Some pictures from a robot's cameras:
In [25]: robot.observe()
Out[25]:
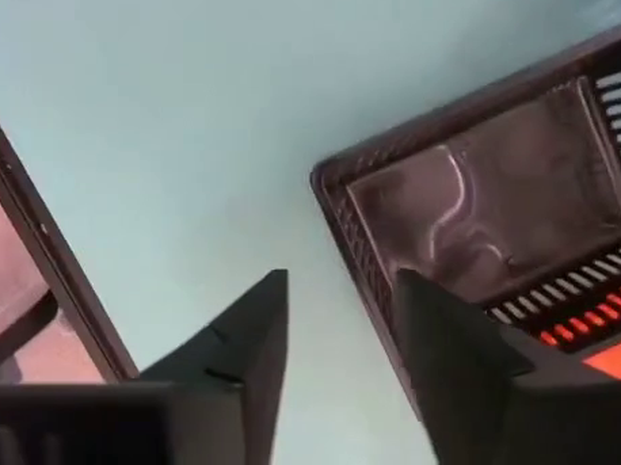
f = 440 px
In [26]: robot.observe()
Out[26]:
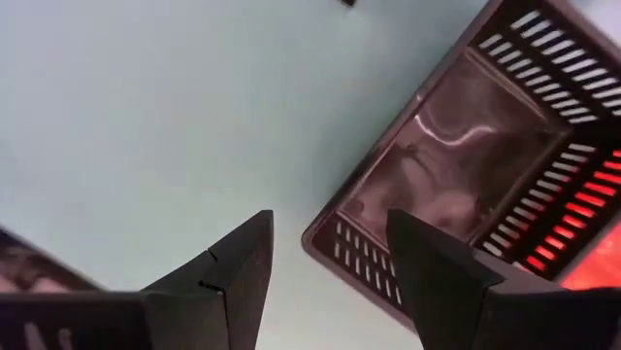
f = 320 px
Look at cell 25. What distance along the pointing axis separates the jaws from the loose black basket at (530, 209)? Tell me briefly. About 4.1 inches, forward only.
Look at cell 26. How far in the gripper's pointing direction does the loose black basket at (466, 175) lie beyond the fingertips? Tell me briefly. I'd say 3.4 inches.
